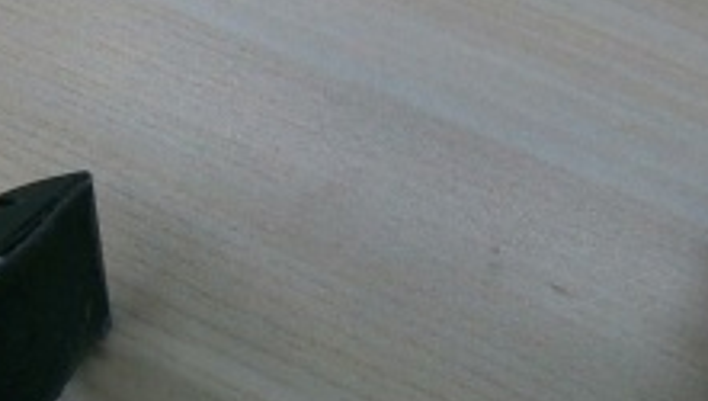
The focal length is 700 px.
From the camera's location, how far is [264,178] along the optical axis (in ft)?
0.353

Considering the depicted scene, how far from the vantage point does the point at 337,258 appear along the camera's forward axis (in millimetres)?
103

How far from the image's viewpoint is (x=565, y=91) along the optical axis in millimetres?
112

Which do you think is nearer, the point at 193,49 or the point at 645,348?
the point at 645,348

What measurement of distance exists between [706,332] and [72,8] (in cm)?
11.4

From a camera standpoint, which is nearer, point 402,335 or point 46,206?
point 46,206

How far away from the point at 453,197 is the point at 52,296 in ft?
0.187

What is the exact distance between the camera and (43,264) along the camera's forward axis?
72 mm

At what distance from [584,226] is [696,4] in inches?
1.90

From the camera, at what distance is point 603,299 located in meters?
0.099

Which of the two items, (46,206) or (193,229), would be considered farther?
(193,229)

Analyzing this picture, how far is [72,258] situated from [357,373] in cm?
4.0

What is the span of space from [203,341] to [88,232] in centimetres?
2.5

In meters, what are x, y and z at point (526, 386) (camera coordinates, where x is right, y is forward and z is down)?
(0.023, 0.095, 0.025)

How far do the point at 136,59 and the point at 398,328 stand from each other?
0.062 metres

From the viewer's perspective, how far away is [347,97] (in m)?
0.112

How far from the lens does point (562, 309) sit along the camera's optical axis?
0.099 m

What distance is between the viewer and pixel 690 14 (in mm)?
117

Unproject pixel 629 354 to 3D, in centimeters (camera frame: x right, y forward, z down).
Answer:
(3.8, 9.6, 2.1)

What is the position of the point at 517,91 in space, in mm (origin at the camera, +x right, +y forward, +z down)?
(27, 112, -18)

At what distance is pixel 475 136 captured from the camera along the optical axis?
4.31 inches

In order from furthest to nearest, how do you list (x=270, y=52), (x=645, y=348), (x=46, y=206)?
(x=270, y=52)
(x=645, y=348)
(x=46, y=206)

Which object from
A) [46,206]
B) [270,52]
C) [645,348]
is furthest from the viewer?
[270,52]
